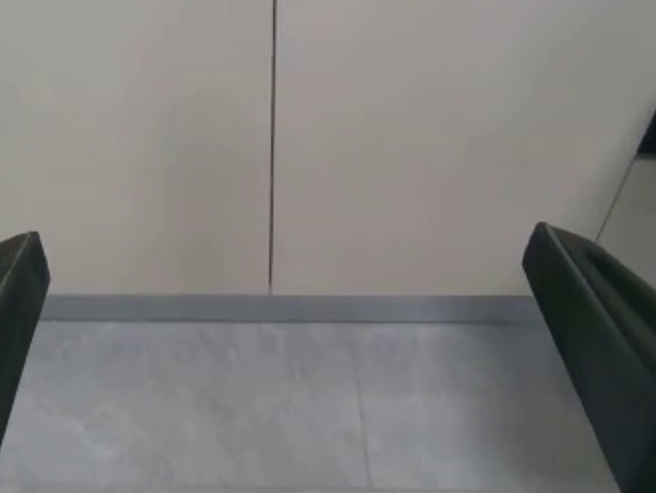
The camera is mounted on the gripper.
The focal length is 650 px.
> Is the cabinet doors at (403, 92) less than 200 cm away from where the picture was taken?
Yes.
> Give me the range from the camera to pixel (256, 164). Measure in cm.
76.3 cm.
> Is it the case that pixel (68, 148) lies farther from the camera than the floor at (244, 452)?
No.
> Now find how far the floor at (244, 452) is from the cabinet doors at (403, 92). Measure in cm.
49.4 cm.
